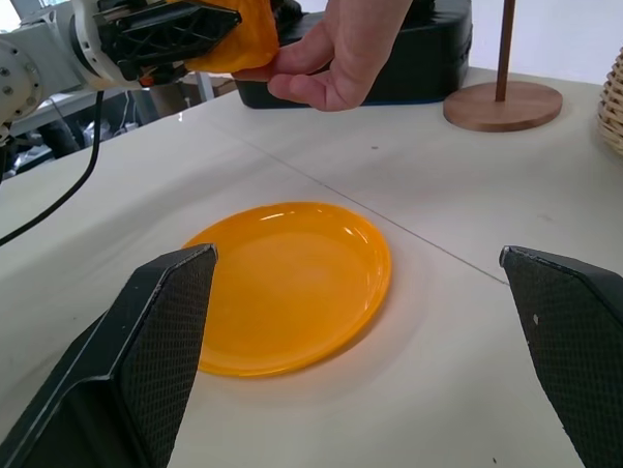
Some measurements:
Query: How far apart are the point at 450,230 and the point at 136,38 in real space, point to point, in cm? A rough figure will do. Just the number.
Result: 27
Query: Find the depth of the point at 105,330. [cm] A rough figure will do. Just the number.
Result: 6
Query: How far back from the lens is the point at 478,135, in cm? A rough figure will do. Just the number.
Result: 47
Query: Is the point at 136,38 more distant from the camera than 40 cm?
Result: no
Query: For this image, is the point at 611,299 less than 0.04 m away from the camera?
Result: no
